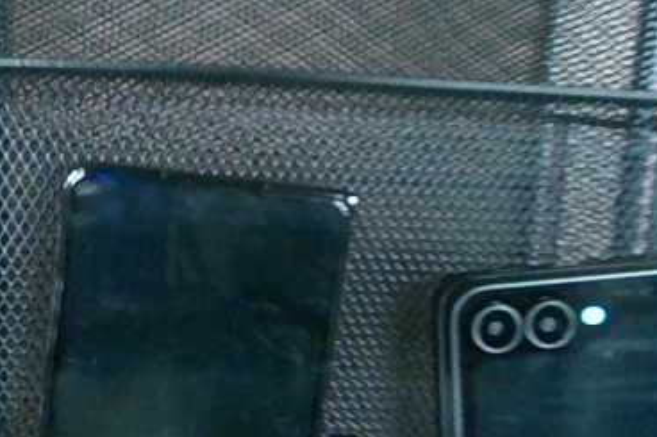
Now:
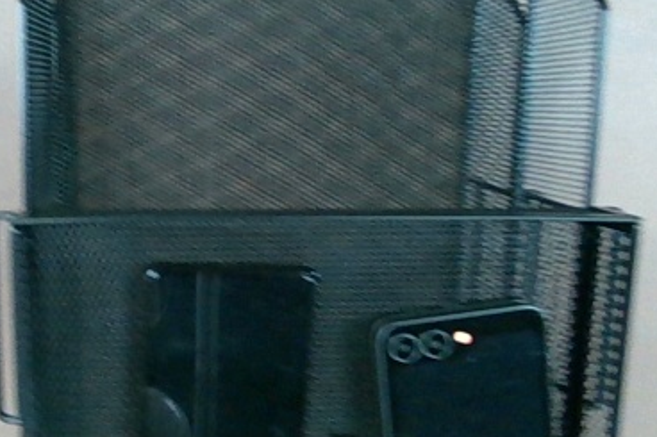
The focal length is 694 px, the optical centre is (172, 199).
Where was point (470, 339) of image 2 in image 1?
[606, 319]
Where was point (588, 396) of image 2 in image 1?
out of view
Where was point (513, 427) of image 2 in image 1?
out of view
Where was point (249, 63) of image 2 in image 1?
out of view
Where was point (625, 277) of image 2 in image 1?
out of view
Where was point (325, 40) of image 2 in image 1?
out of view
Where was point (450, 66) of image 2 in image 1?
out of view
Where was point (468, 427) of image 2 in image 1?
out of view
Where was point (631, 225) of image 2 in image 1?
out of view
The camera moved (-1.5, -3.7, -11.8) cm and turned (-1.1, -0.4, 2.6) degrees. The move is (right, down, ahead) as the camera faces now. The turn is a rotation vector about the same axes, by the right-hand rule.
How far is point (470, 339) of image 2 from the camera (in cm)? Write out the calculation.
Same point in image 1: (606, 319)
Lens distortion: small
Without the rotation = (606, 319) rotated by (1.1, 0.4, -2.6) degrees = (616, 286)
Parallax in x = 616 - 470 = 146 px
Pixels from centre = 616 - 172 = 444 px
Depth = (focal length * move right - pixels from centre * move ahead) / parallax = (694 * (-1.5) - 444 * (-11.8)) / 146 = (-1041 - (-5239.2)) / 146 = 4198.2 / 146 = 28.8 cm
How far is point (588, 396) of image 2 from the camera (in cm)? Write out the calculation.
Same point in image 1: out of view, so can't triangulate
Depth by eye ~ 30.1 cm
